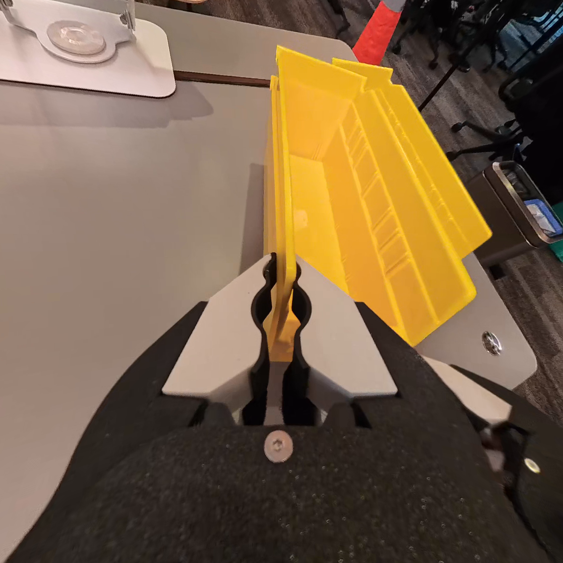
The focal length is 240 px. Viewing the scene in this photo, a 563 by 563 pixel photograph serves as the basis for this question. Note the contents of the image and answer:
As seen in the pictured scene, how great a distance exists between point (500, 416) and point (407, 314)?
0.270ft

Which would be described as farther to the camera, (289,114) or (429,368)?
(289,114)

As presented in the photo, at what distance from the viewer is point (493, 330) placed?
14.31 inches

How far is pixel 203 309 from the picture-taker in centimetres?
9.1

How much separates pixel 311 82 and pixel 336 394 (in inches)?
12.70

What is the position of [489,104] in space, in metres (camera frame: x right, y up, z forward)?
(1.942, 1.653, 2.232)

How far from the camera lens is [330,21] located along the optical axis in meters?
1.895

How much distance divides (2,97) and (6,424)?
34.6cm

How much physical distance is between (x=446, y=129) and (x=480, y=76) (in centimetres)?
132.8

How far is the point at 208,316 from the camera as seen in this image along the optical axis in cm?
8.8

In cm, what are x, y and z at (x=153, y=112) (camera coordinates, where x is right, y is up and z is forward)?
(-17.5, 22.9, 32.3)

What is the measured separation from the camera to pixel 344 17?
1939mm

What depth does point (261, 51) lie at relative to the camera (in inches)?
17.40

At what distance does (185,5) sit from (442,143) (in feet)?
6.103

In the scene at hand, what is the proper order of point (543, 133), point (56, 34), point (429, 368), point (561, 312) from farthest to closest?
point (561, 312)
point (543, 133)
point (56, 34)
point (429, 368)

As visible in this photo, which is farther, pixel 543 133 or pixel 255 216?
pixel 543 133

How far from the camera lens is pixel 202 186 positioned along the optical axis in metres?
0.305

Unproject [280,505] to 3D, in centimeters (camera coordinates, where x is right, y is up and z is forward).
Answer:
(0.0, -3.9, 4.2)

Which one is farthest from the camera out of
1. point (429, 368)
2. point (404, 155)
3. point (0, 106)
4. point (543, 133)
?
point (543, 133)

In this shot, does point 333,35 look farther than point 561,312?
Yes

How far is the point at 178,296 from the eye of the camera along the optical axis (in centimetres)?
25.0

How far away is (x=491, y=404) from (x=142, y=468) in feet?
0.676

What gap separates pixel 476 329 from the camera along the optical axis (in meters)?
0.355
